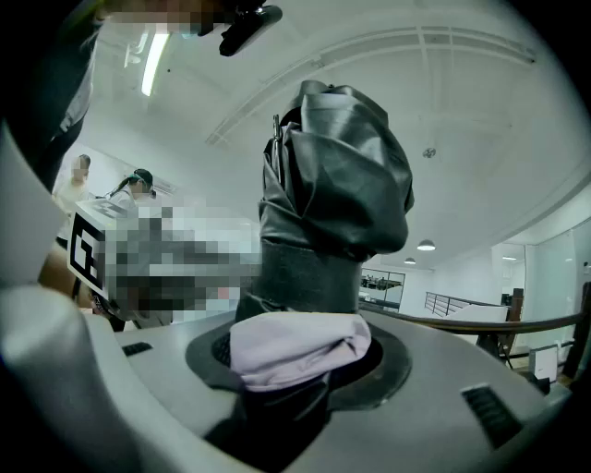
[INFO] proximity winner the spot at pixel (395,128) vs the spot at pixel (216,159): the spot at pixel (395,128)
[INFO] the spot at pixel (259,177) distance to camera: 12.2 feet
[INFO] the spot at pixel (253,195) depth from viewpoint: 12.8 feet
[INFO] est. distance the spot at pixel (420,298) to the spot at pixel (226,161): 26.7 feet
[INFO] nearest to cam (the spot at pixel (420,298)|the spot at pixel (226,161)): the spot at pixel (226,161)
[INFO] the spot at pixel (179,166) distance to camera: 8.3 feet
